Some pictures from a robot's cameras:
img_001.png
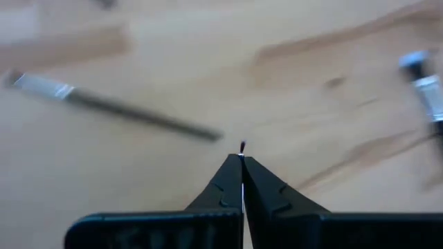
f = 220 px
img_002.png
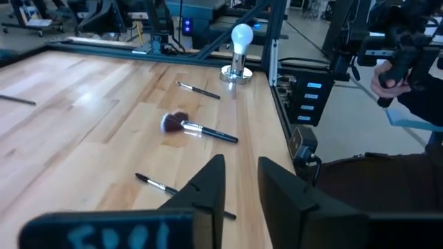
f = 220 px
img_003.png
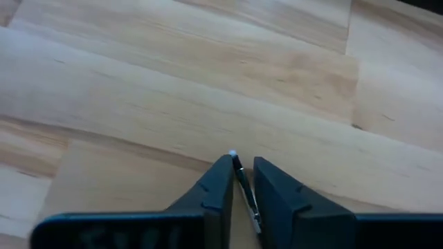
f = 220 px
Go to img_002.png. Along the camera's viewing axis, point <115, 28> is 0.43 meters out.
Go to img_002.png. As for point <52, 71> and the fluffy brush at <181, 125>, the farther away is point <52, 71>.
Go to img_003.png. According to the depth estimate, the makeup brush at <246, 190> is 0.09 meters from the camera.
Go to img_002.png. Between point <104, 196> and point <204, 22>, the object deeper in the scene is point <204, 22>.
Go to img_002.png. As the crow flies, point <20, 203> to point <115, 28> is 0.33 meters.
